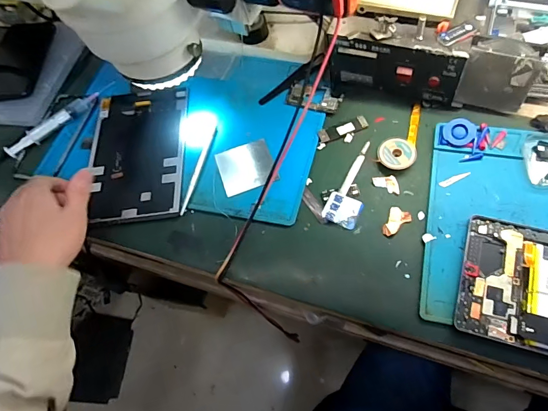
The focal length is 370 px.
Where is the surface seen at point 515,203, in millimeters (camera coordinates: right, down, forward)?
(268, -2, 378)

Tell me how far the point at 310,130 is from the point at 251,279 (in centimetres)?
20.4

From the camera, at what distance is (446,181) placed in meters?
0.41

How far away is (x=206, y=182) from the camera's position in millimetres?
474

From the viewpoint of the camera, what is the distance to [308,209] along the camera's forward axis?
436mm

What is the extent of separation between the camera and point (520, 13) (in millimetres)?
505

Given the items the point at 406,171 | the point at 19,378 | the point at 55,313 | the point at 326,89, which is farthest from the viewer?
the point at 326,89

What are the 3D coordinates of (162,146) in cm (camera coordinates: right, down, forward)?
(-13.8, -7.5, 50.8)

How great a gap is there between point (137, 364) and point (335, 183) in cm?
97.6

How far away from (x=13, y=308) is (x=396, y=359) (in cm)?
49.2

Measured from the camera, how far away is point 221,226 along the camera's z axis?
1.456 ft

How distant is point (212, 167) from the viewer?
0.48 meters

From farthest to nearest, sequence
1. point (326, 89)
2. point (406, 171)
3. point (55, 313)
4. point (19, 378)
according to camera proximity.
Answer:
point (326, 89) > point (406, 171) > point (55, 313) > point (19, 378)

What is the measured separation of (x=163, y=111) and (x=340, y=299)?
1.146 ft

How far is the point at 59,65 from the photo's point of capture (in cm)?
59.2

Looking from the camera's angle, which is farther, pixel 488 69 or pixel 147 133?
pixel 147 133

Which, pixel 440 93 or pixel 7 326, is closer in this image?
pixel 7 326

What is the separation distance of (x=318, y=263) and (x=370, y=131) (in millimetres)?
186

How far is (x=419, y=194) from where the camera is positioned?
413mm

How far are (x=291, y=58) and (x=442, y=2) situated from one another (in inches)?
8.20

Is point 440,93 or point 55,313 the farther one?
point 440,93

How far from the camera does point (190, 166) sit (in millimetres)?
489

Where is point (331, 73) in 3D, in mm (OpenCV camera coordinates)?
(80, -176, 497)
